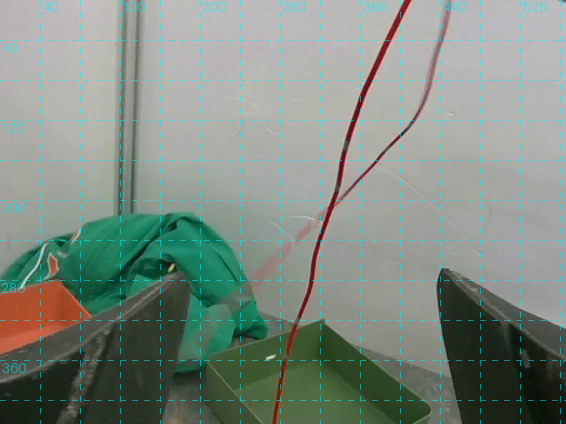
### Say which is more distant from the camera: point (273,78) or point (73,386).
Point (273,78)

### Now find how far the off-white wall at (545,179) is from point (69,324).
0.656 meters

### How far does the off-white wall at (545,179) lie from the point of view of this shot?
0.578 meters

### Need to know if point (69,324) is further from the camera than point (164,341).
Yes

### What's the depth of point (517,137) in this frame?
0.581 meters

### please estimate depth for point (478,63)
0.581 meters

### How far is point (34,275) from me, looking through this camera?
0.667 meters

